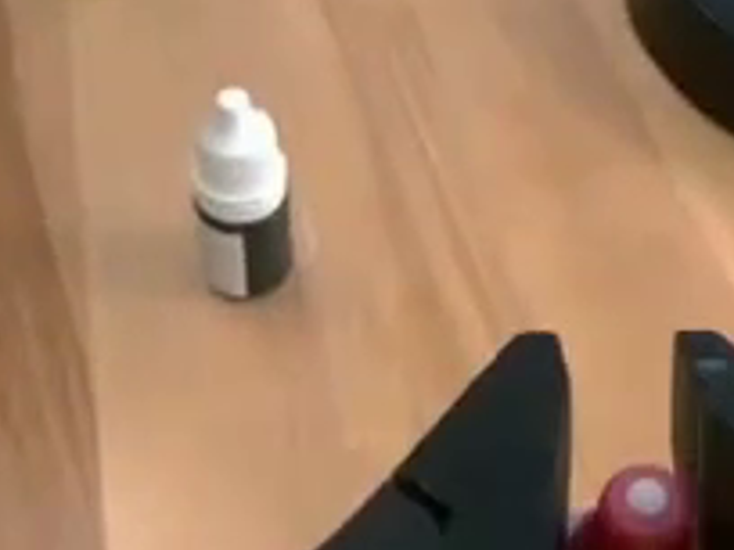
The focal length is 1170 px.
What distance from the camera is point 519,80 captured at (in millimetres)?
292

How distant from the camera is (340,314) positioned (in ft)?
0.805

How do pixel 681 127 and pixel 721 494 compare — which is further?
pixel 681 127

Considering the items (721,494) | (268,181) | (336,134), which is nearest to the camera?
(721,494)

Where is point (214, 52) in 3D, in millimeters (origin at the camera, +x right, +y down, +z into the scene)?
(-37, -56, 297)

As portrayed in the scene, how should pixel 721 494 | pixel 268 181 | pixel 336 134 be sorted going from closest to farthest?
pixel 721 494
pixel 268 181
pixel 336 134

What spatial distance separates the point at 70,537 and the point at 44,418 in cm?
2.6

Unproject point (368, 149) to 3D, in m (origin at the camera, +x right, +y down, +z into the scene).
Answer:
(0.001, -0.030, 0.276)

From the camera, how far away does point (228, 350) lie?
0.789 feet

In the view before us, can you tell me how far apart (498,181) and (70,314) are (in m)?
0.097

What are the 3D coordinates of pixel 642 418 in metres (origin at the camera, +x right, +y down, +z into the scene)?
(0.055, 0.028, 0.229)

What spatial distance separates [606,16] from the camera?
310 mm

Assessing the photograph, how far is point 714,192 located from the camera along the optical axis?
0.269m

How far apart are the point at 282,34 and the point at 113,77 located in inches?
1.72

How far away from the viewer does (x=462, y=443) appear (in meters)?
0.082

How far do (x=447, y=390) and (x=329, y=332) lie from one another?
0.028 meters

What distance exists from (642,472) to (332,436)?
0.139 meters

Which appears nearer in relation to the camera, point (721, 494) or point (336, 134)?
point (721, 494)

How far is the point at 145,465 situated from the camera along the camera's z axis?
0.224 metres

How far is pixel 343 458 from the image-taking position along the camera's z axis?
0.225 meters

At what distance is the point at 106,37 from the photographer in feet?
0.985

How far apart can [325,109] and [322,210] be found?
0.033 metres
